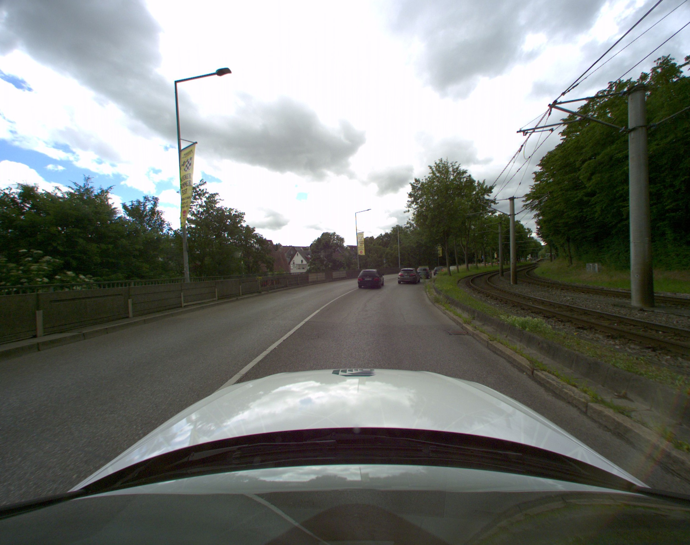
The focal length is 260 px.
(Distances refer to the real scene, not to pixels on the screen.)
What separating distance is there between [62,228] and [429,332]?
16.3 meters

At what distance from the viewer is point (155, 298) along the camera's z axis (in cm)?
844

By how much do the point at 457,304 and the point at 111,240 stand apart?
1659 cm

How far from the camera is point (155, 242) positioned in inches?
594

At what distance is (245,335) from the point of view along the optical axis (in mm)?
6211

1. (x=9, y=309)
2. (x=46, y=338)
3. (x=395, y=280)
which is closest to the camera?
(x=9, y=309)

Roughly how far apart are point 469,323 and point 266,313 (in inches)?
264

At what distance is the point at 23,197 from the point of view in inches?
508

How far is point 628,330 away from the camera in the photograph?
556 cm

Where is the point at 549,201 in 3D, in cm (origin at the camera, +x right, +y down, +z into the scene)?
(2187, -748, 2826)

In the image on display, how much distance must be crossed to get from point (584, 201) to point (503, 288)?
48.6 feet

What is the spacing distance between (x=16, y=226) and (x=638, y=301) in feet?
77.6

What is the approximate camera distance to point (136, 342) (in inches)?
221

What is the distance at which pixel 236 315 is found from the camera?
8.96 metres

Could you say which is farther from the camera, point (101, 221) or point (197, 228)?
point (197, 228)

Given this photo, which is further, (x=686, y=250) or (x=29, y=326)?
(x=686, y=250)

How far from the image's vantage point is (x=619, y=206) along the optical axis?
737 inches

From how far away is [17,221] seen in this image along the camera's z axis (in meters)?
11.2

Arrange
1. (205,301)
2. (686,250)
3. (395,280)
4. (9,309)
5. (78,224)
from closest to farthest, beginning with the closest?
(9,309) → (205,301) → (78,224) → (686,250) → (395,280)

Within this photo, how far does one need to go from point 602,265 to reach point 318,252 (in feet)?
118

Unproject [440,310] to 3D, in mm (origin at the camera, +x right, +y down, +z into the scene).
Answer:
(3446, 1472, 9812)

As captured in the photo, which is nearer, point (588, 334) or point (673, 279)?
point (588, 334)

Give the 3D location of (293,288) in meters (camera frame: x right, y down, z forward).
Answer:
(-4.32, 1.33, 19.92)
